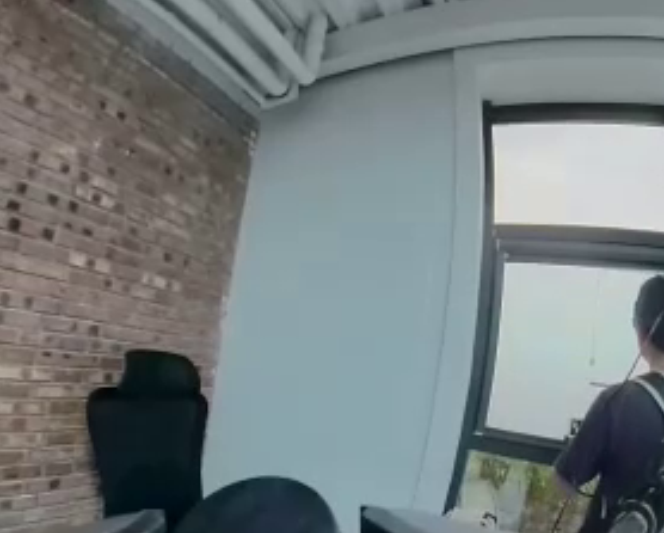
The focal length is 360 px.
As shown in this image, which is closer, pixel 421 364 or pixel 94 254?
pixel 94 254

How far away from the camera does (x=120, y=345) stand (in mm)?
1206

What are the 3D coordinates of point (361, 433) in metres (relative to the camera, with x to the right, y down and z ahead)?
(0.138, 0.667, 1.360)

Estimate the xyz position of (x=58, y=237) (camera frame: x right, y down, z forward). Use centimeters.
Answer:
(-90.8, -13.2, 101.0)

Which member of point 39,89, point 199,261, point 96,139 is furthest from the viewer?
point 199,261

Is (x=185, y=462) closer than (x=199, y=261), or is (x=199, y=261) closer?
(x=185, y=462)

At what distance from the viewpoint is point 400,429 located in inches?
51.73

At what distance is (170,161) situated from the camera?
1471mm

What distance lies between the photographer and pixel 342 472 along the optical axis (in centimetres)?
133.3

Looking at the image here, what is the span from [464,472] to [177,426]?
1227 mm

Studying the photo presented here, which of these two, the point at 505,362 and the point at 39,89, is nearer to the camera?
the point at 39,89

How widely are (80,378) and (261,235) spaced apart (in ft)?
3.596

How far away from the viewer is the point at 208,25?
4.323ft

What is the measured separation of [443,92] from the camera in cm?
164.9

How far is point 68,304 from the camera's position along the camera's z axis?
3.367ft

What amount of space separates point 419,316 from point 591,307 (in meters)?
0.736

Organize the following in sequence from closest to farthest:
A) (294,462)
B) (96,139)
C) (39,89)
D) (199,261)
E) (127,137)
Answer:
(39,89) → (96,139) → (127,137) → (294,462) → (199,261)

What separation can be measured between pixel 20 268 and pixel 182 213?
0.752 meters

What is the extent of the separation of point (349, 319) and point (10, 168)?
1.374m

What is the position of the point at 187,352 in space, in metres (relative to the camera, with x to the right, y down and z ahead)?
(-0.658, 0.386, 1.519)

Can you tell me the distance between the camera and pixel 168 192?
1.458m

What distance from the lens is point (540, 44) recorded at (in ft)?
4.853

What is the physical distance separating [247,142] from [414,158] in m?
0.914
